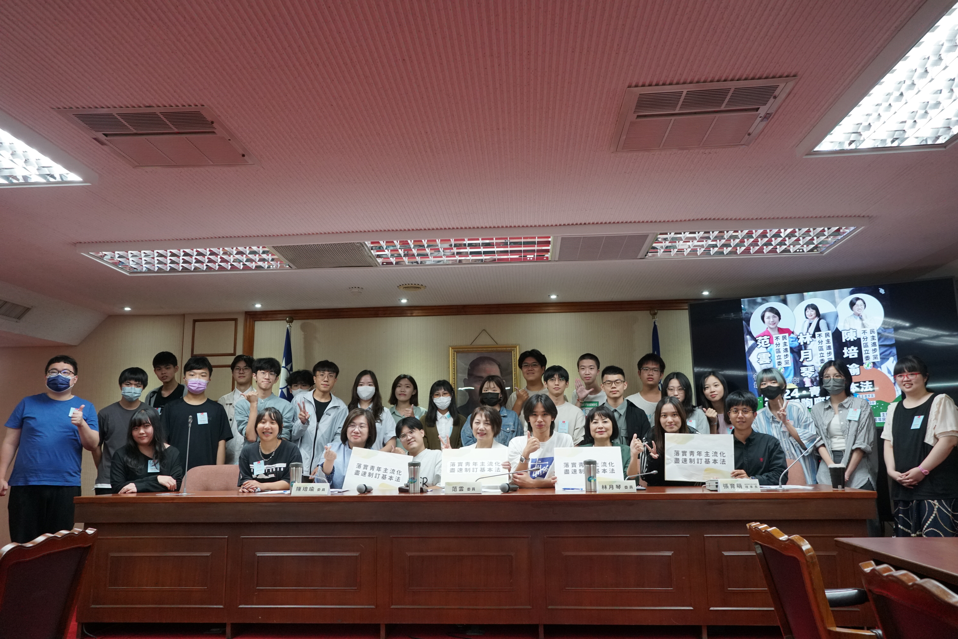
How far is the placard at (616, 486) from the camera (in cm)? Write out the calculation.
Opposite edges: (596, 485), (636, 485)
True size across the view: about 23.2 cm
Size in the image = 636 - 596 = 40 px
Focal length: about 720 px
Distance = focal length * true size / size in the image = 720 * 23.2 / 40 = 417.6 cm
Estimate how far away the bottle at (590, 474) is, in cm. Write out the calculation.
Opposite edges: (590, 459), (590, 493)
True size across the view: about 20.4 cm
Size in the image = 493 - 459 = 34 px
Distance = focal length * true size / size in the image = 720 * 20.4 / 34 = 432.0 cm
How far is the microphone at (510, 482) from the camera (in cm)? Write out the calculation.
Opposite edges: (479, 477), (525, 472)
True size across the view: about 27.3 cm
Size in the image = sqrt((525 - 479)^2 + (477 - 472)^2) = 46 px
Distance = focal length * true size / size in the image = 720 * 27.3 / 46 = 427.3 cm
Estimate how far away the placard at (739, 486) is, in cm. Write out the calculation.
Opposite edges: (717, 485), (759, 485)
True size across the view: about 24.0 cm
Size in the image = 759 - 717 = 42 px
Distance = focal length * true size / size in the image = 720 * 24.0 / 42 = 411.4 cm
